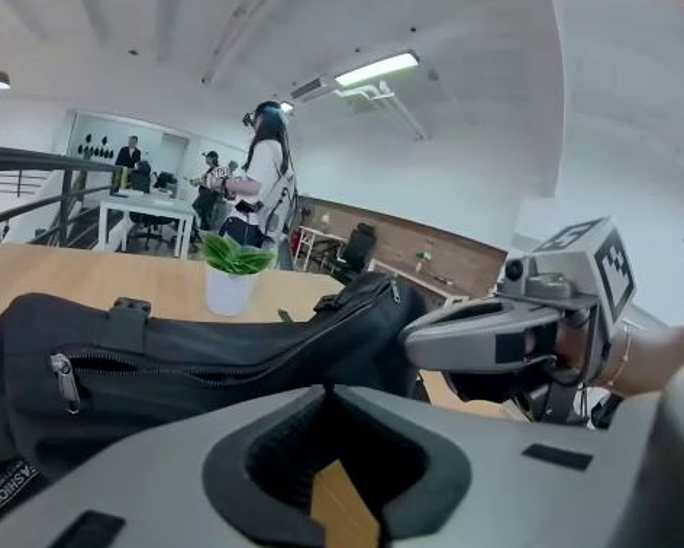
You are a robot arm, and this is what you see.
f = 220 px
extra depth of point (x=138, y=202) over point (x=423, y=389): 1.04 m
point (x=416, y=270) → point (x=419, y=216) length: 0.79 m
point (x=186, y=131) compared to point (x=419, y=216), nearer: point (x=419, y=216)
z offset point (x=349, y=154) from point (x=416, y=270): 1.01 m
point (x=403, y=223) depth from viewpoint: 3.35 m
